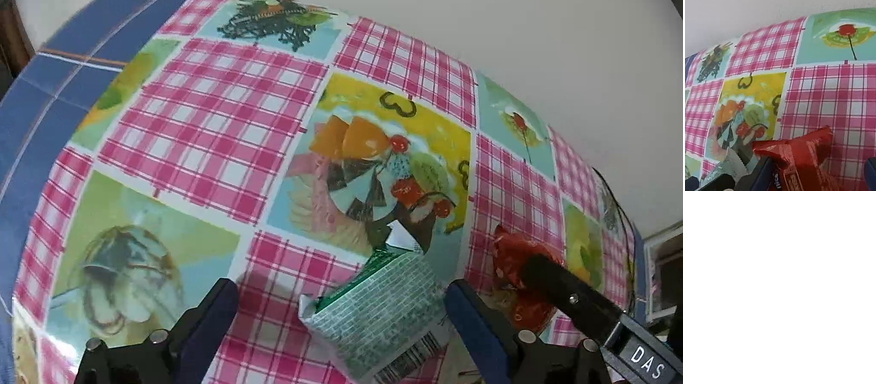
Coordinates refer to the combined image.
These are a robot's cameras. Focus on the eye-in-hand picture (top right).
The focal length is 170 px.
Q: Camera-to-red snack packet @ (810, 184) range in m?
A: 0.096 m
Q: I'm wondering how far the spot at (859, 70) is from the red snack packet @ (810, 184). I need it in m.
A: 0.115 m
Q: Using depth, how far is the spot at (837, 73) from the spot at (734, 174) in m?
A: 0.145 m
